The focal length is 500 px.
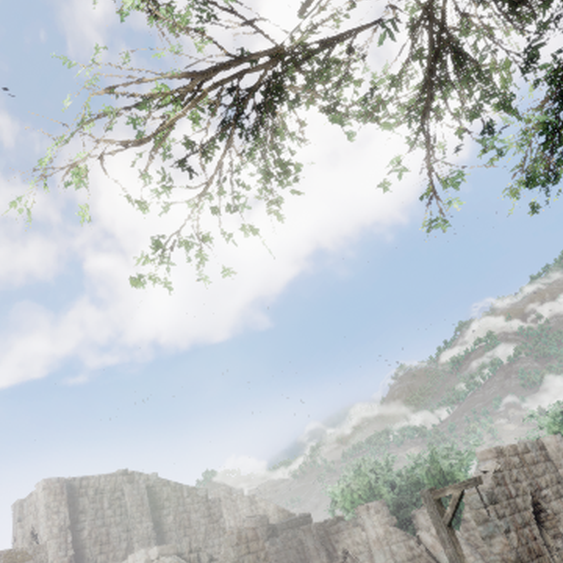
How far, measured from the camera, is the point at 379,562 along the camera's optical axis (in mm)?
25986

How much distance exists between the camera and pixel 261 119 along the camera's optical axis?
2906 millimetres

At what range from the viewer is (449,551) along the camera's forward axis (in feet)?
36.9

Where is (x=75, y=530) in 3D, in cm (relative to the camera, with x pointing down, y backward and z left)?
(1401, -2541, 1157)

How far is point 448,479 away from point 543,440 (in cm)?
1470

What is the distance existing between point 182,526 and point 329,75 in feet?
106

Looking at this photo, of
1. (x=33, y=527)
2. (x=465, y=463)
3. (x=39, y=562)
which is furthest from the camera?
(x=465, y=463)

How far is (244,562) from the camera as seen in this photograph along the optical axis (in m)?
14.2

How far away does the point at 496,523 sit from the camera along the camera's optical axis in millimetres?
16336

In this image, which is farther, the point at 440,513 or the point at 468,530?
the point at 468,530

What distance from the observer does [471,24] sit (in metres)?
3.32

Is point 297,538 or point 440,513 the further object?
point 297,538

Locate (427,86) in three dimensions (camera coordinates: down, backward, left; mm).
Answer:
(-1058, -3070, -787)

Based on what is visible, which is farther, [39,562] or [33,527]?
[33,527]

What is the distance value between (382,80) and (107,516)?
30.0 m

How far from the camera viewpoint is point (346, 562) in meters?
28.3

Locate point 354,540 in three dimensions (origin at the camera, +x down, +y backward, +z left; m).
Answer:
(15.08, -27.94, -4.08)

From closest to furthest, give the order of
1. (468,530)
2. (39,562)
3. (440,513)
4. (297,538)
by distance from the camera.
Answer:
(440,513), (39,562), (468,530), (297,538)

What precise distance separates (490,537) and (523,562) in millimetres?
1102

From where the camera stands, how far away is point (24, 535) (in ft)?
89.1

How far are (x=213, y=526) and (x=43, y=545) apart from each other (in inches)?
446

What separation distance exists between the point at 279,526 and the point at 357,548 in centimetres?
880

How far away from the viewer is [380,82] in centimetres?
345
